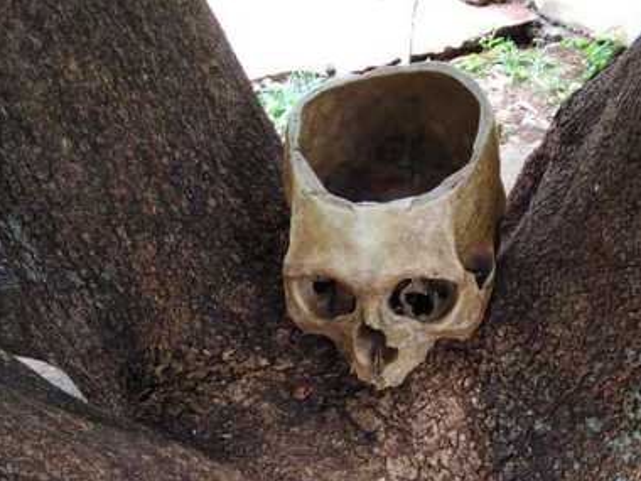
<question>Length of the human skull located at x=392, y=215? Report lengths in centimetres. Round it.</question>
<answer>19cm</answer>
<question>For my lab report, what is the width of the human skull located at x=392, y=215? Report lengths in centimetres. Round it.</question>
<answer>12cm</answer>
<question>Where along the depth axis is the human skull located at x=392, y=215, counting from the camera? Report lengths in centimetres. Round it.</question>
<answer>83cm</answer>
